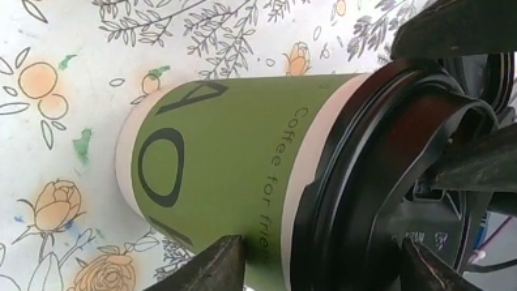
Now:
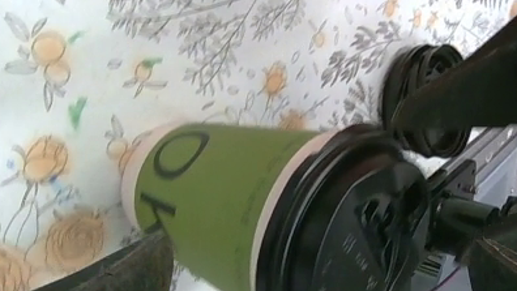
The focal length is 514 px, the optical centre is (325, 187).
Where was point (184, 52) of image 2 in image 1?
[194, 52]
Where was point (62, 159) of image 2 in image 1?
[75, 200]
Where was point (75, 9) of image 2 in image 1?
[61, 27]
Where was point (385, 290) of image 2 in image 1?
moved
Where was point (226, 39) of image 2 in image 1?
[239, 28]
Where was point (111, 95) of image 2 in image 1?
[119, 118]
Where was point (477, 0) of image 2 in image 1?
out of view
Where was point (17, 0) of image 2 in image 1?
out of view
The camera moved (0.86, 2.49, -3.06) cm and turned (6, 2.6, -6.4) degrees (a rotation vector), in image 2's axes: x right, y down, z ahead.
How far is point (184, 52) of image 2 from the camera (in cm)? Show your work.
Same point in image 1: (194, 52)
Lens distortion: small
Corrected for the turn = (194, 52) rotated by (-6, -2.6, 6.4) degrees = (185, 92)
Disparity in y = 92 - 52 = 40 px
Pixels from centre = 92 - 187 = -95 px
Depth = (focal length * move down - pixels from centre * move ahead) / disparity = (514 * 2.49 - (-95) * (-3.06)) / 40 = (1279.86 - 290.7) / 40 = 989.16 / 40 = 24.7 cm
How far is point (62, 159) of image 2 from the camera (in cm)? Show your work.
Same point in image 1: (75, 200)
Lens distortion: small
Corrected for the turn = (75, 200) rotated by (-6, -2.6, 6.4) degrees = (41, 225)
Disparity in y = 225 - 159 = 66 px
Pixels from centre = 225 - 187 = 38 px
Depth = (focal length * move down - pixels from centre * move ahead) / disparity = (514 * 2.49 - 38 * (-3.06)) / 66 = (1279.86 - (-116.28)) / 66 = 1396.14 / 66 = 21.2 cm
